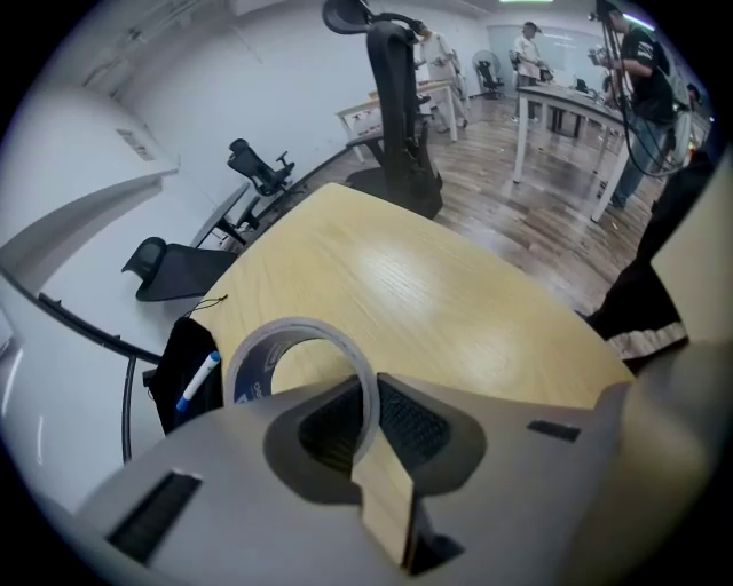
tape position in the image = (254, 353)
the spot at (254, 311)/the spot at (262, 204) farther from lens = the spot at (262, 204)
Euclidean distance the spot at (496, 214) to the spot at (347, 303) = 1323 millimetres
